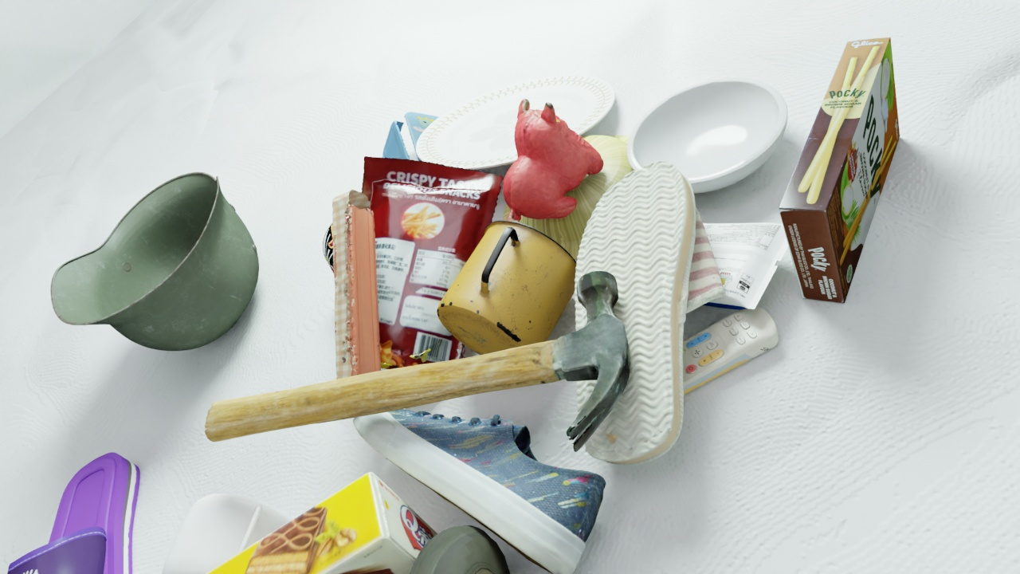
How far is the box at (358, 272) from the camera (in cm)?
64.4
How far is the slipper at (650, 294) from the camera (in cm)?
57.4
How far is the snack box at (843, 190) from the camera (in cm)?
56.7
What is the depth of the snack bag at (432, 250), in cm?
69.6
